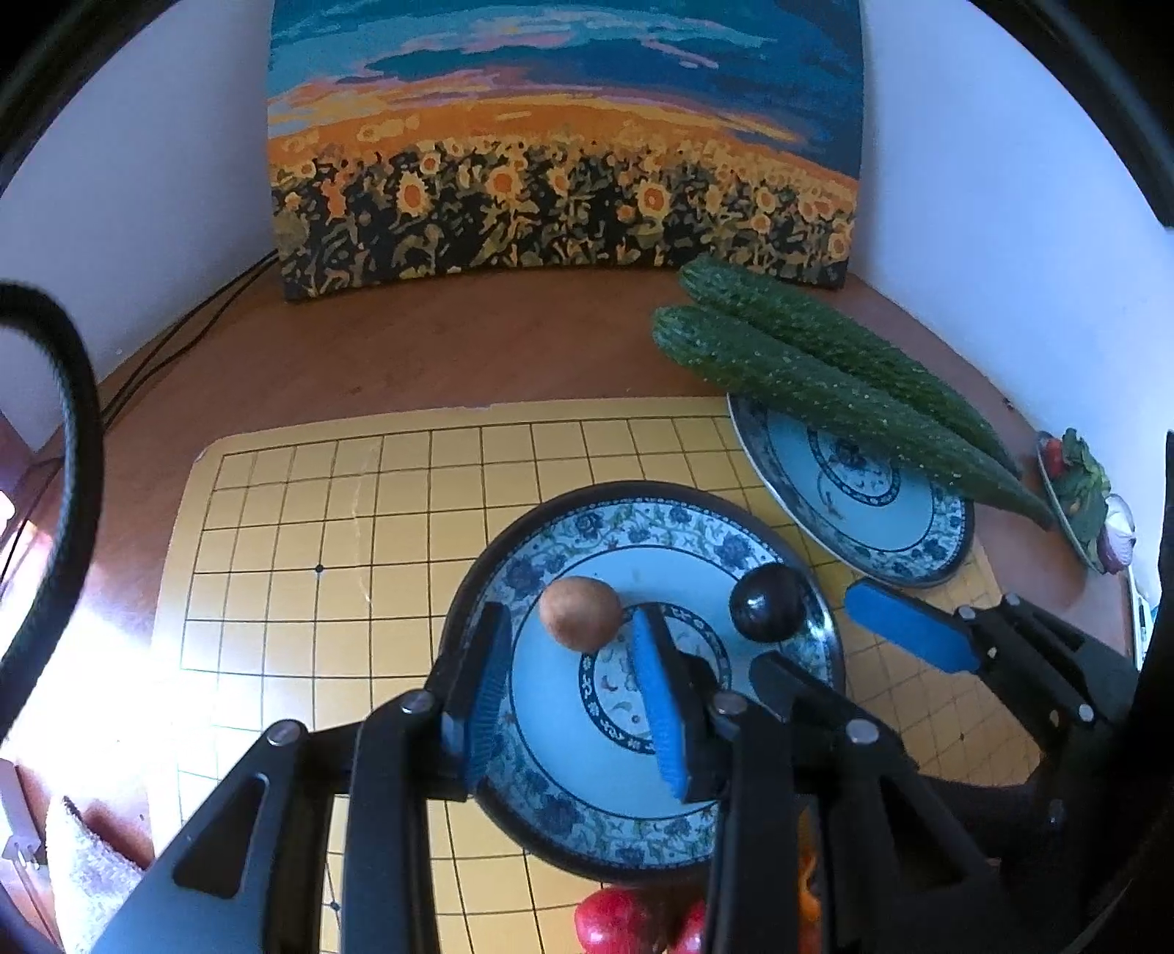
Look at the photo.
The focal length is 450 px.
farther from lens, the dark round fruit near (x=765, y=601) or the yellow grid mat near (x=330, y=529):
the yellow grid mat
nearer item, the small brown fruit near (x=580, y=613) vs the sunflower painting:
the small brown fruit
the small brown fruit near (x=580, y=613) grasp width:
3cm
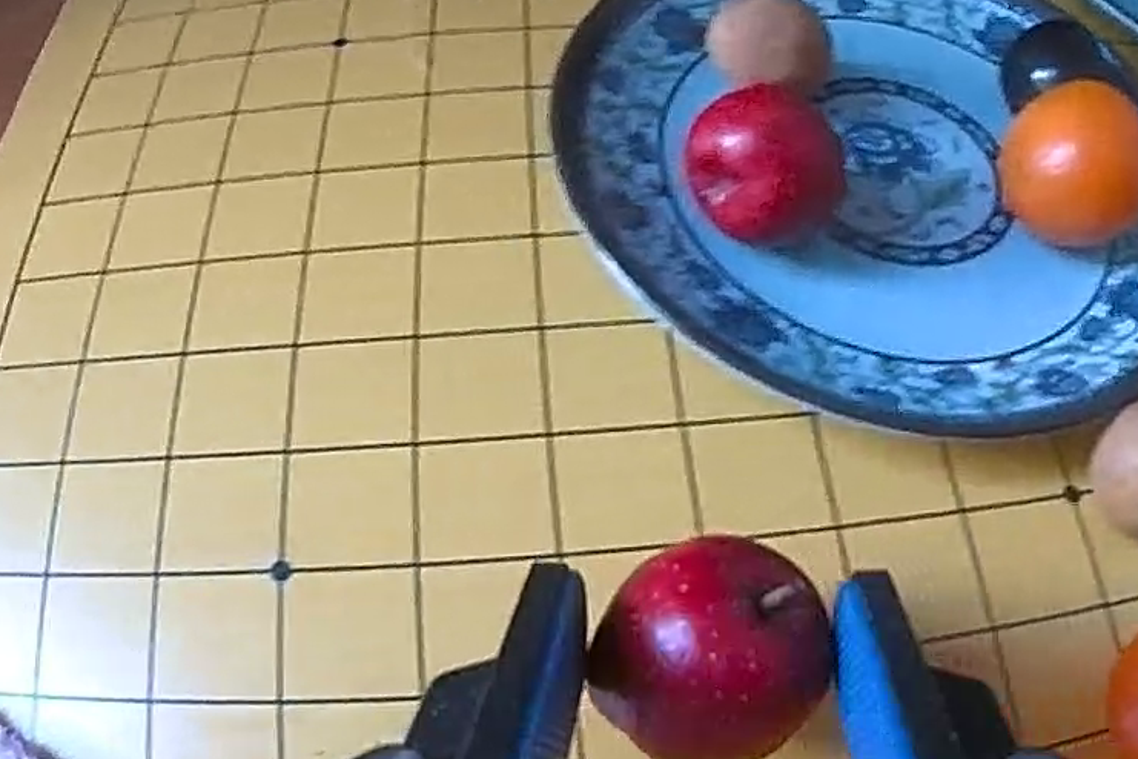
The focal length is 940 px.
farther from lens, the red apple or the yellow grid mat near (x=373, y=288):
the yellow grid mat
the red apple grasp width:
3cm
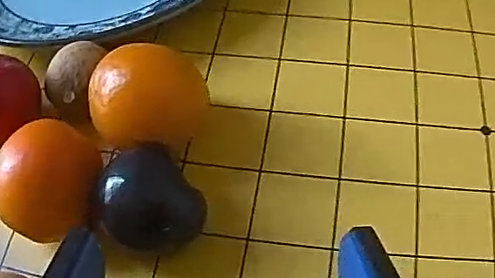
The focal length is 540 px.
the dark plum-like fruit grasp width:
3cm
